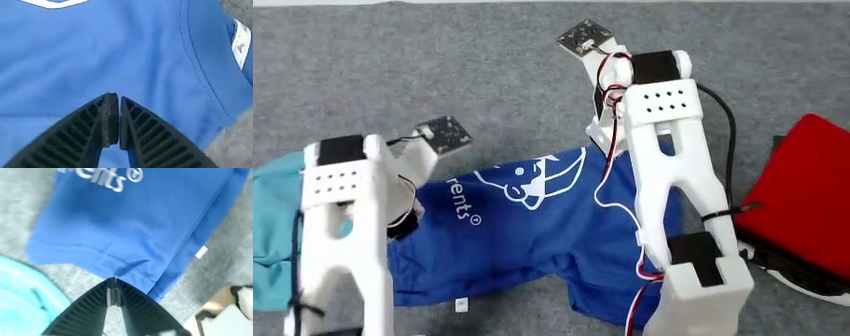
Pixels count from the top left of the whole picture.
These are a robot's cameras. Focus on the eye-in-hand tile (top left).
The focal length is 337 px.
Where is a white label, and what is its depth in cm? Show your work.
Position in the image: (240, 42)
Edge pixels: (239, 67), (243, 24)
Apparent span = √((243 - 239)² + (67 - 24)²) = 43 px
Physical span ≈ 2.6 cm
Depth = focal length × physical span / apparent span = 337 × 2.6 / 43 = 20.4 cm
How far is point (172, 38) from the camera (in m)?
0.205
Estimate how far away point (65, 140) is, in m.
0.104
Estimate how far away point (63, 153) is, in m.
0.099
